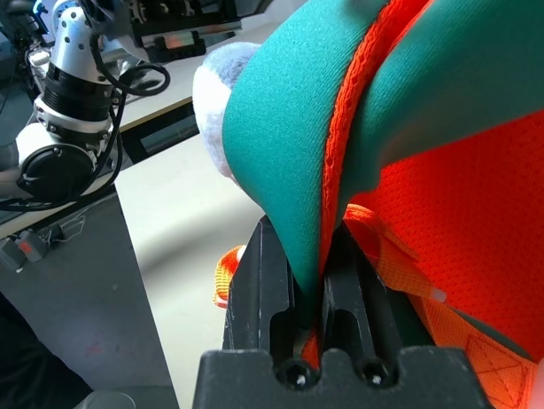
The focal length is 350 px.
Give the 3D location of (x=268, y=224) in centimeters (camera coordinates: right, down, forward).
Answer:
(-0.1, 0.6, 10.6)

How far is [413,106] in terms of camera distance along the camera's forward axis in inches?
2.86

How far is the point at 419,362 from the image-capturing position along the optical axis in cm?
6.3

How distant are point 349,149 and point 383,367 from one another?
4.4cm

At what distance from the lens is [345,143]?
0.246 ft

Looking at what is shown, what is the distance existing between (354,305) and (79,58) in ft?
1.174

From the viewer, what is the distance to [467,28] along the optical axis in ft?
0.209

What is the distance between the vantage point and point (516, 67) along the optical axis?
0.232 ft

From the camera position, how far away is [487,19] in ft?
0.207

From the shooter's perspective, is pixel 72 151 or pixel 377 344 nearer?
pixel 377 344

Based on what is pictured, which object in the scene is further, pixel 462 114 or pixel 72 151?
pixel 72 151

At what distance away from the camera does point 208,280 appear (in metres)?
0.389

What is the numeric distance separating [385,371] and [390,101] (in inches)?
2.03

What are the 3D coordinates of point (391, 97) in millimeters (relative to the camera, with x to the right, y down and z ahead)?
(24, -22, 71)

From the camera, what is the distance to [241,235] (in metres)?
0.442

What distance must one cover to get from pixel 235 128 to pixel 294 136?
0.021 metres

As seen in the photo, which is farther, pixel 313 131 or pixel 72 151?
pixel 72 151

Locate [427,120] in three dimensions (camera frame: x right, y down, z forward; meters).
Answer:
(0.035, -0.019, 0.078)

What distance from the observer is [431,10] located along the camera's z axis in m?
0.066

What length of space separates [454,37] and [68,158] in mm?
404

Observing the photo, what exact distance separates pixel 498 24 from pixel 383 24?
0.067 ft
